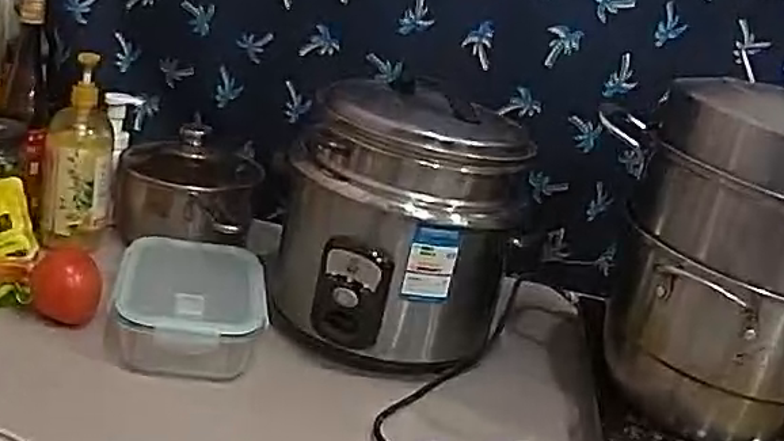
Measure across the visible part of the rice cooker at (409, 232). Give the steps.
Physical span ≈ 22.4 cm
Edge pixels: (288, 207), (507, 253)
Span in pixels = √((507 - 288)² + (253 - 207)²) = 224 px
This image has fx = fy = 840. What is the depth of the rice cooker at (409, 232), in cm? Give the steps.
Depth = focal length × physical span / span in pixels = 840 × 22.4 / 224 = 84.0 cm
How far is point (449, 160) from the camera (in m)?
0.784
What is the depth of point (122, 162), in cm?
95.7
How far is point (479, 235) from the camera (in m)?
0.817
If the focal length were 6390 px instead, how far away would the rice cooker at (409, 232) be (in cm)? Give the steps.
Depth = focal length × physical span / span in pixels = 6390 × 22.4 / 224 = 639.0 cm
